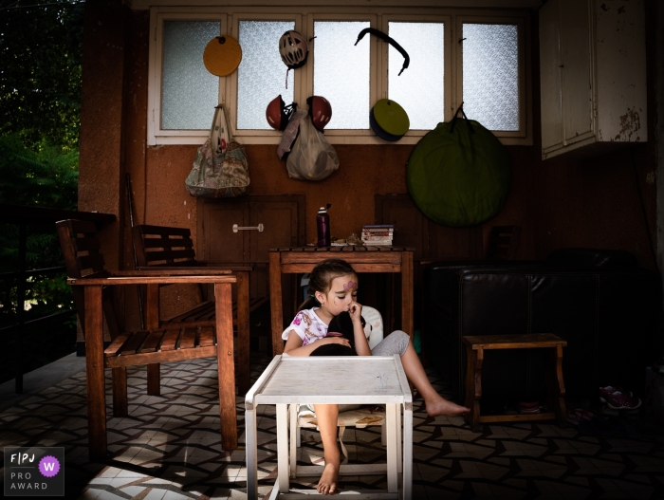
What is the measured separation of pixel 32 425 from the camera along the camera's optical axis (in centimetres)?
226

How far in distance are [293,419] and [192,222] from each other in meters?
2.86

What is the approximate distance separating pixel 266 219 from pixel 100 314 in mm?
2301

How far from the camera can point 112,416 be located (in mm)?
2379

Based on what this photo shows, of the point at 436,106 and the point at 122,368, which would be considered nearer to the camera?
the point at 122,368

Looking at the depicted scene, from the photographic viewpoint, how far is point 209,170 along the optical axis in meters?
3.81

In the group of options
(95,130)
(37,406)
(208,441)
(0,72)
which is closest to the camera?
(208,441)

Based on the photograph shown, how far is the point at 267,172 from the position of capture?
13.6 feet

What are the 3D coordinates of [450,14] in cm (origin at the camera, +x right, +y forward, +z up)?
(107, 421, 213)

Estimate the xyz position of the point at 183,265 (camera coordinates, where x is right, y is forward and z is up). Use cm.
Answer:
(-104, 327, -11)

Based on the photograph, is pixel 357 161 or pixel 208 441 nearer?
pixel 208 441

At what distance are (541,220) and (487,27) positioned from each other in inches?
72.2

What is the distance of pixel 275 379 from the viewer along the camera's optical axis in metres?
1.32

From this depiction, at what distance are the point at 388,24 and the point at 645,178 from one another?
2.58m

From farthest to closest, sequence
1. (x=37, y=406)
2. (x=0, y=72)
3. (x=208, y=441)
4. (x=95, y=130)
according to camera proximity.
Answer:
1. (x=0, y=72)
2. (x=95, y=130)
3. (x=37, y=406)
4. (x=208, y=441)

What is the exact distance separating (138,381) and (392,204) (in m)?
2.47

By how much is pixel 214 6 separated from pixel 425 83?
2023 mm

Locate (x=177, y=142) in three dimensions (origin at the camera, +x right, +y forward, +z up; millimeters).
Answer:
(-1377, 4160, 958)

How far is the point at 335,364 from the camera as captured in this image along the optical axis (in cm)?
145

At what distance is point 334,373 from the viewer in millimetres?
1354

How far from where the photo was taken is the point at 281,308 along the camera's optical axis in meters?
2.72

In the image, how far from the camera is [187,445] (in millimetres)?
2025

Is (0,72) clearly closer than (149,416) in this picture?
No
